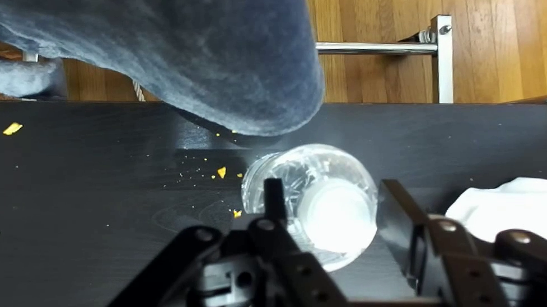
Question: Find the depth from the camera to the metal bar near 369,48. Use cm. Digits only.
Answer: 78.1

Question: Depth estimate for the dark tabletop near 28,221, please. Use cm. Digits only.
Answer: 34.2

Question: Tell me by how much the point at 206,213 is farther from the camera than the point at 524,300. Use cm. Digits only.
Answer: 25.2

